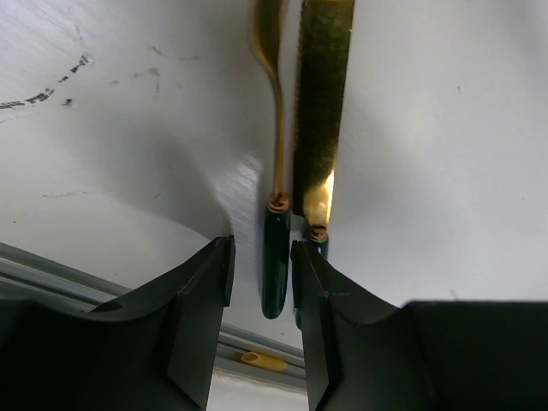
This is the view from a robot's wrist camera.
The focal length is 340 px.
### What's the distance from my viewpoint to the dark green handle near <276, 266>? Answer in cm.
The z-distance from the camera to the dark green handle near <276, 266> is 15.5 cm.

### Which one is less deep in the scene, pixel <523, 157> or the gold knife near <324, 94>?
Pixel <523, 157> and the gold knife near <324, 94> differ in depth, and the closer of them is the gold knife near <324, 94>.

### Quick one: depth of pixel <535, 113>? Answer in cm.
The distance between the lens and pixel <535, 113> is 12.8 cm.

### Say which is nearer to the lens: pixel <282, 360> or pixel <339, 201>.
Out of pixel <282, 360> and pixel <339, 201>, closest to the camera is pixel <339, 201>.

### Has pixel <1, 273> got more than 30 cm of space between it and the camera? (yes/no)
No

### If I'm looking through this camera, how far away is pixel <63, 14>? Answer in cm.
In this image, the depth of pixel <63, 14> is roughly 8.6 cm.

